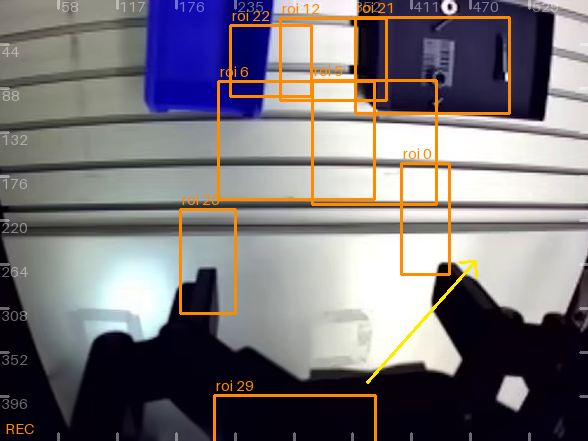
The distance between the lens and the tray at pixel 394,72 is 43.6 cm.
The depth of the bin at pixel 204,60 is 41.3 cm.
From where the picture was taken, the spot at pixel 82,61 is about 39.9 cm away.
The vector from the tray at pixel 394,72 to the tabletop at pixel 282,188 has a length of 17.3 cm.
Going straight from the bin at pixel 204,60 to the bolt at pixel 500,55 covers 31.5 cm.
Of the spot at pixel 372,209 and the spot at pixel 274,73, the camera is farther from the spot at pixel 372,209.
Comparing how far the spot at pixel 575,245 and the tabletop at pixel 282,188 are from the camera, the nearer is the tabletop at pixel 282,188.
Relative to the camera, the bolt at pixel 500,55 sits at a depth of 43.3 cm.
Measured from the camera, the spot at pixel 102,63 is 40.3 cm away.
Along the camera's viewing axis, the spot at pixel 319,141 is 46.7 cm out.
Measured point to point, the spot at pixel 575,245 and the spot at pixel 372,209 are 32.6 cm apart.
